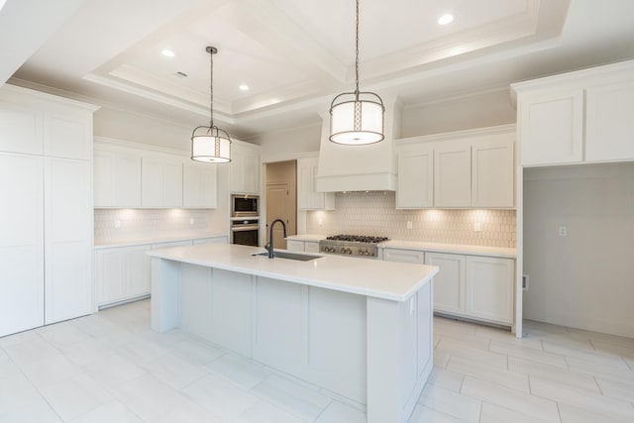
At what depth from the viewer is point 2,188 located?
3182mm

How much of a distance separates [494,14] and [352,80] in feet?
5.33

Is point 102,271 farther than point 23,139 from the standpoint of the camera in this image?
Yes

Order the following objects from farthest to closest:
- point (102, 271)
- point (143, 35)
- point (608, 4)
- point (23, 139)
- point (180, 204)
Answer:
point (180, 204), point (102, 271), point (23, 139), point (143, 35), point (608, 4)

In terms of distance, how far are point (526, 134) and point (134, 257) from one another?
5.12 metres

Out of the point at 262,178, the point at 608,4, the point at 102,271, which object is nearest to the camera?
the point at 608,4

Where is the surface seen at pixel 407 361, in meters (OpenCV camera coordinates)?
(0.61, 1.01, 2.05)

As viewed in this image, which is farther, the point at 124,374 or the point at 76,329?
the point at 76,329

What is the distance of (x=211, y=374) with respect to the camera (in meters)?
2.52

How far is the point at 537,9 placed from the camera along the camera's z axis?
2.56 metres

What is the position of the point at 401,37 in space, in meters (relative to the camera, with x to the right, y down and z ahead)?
(0.90, -1.86, 3.23)

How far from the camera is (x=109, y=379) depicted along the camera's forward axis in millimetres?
2449

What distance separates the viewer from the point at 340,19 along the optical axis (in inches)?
114

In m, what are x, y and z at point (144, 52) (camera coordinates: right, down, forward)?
(-1.99, -1.83, 3.50)

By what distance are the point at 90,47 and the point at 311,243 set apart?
11.7 feet

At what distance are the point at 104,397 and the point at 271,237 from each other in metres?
1.76

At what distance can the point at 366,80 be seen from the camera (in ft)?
12.7

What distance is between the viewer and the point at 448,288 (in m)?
3.74

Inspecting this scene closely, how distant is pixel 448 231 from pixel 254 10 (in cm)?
356

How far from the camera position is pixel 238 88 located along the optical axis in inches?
182

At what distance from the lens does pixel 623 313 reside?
3236 millimetres

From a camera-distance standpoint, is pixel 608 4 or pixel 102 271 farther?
pixel 102 271

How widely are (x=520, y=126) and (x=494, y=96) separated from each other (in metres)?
1.05
